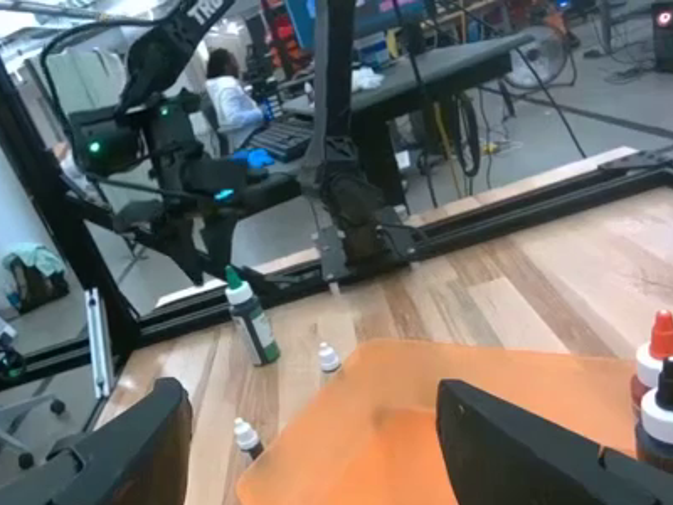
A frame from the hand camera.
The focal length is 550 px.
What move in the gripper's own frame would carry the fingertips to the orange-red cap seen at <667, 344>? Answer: 195 mm to the right / 59 mm down / 155 mm forward
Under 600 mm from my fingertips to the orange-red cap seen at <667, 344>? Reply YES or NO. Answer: YES
